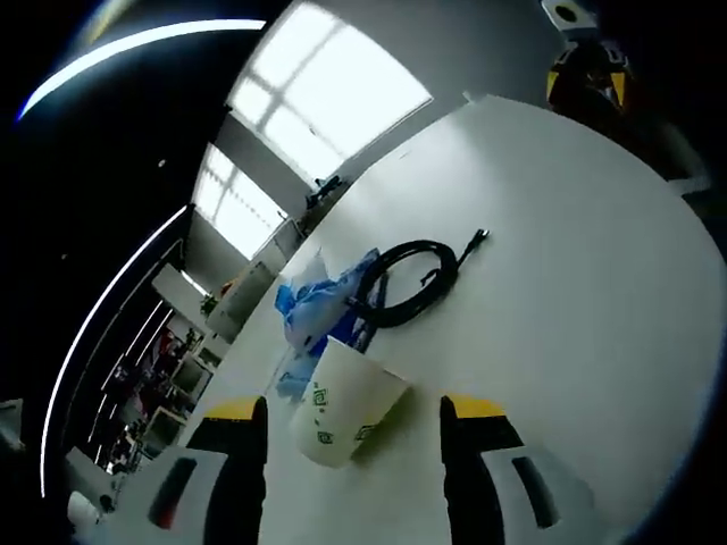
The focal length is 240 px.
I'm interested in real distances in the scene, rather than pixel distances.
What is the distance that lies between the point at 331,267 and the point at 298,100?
100.58 inches

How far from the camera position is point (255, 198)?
10.946ft

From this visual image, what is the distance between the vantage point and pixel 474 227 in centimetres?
25.7

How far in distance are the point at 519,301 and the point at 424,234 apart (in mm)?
207

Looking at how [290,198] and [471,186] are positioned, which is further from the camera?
[290,198]

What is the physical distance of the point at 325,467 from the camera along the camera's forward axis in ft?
0.536

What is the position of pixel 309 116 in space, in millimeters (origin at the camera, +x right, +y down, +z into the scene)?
(-576, -1891, 2121)

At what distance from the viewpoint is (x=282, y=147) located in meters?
2.532

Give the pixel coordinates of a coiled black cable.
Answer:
[411, 281]

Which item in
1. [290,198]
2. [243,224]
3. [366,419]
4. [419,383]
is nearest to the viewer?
[366,419]

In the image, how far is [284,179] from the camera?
9.381 ft

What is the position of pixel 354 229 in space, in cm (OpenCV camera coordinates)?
(-1.8, -15.7, 64.6)

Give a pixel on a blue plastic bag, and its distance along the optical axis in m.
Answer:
[312,300], 0.288 m

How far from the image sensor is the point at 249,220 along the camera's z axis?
3.734 meters

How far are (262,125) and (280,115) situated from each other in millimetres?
331

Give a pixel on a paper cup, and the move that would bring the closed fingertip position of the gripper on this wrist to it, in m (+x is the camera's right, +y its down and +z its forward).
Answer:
(342, 404), offset (-0.009, 0.024, 0.014)

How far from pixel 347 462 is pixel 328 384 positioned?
0.078 metres

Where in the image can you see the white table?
[568,283]

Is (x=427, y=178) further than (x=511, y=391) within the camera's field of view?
Yes

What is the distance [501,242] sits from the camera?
0.206 meters

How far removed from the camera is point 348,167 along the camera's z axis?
8.020 feet
